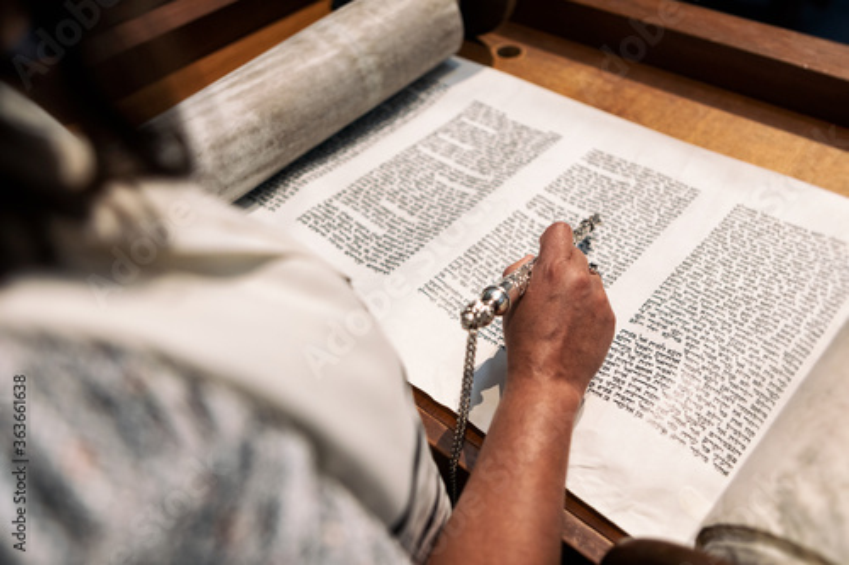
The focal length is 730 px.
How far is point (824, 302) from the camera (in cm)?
54.6
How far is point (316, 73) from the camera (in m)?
0.674
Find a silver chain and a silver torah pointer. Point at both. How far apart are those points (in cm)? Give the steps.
Silver chain: at (462, 408), depth ≈ 50.2 cm
Silver torah pointer: at (513, 285), depth ≈ 50.9 cm
Gap across the image ≈ 9.2 cm
Depth gap = 50.9 − 50.2 = 0.7 cm
Straight-line distance = √(gap across the image² + depth gap²) = √(9.2² + 0.7²) = 9.2 cm
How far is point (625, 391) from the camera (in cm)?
51.0
